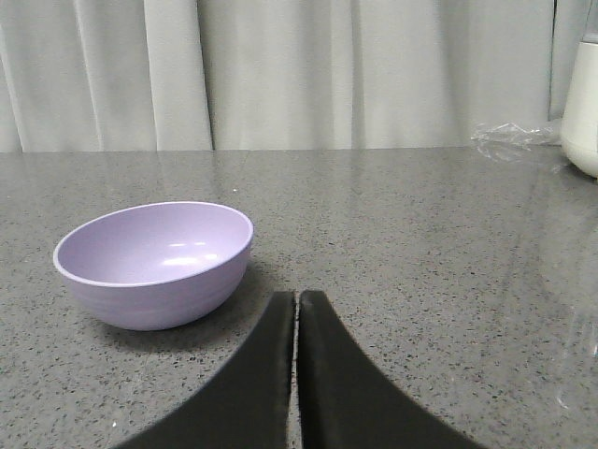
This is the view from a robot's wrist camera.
| the bowl seen at <154, 263> width estimate (millimetres) | 110 |
| camera range to the bowl seen at <154, 263> (millimetres) | 372 |
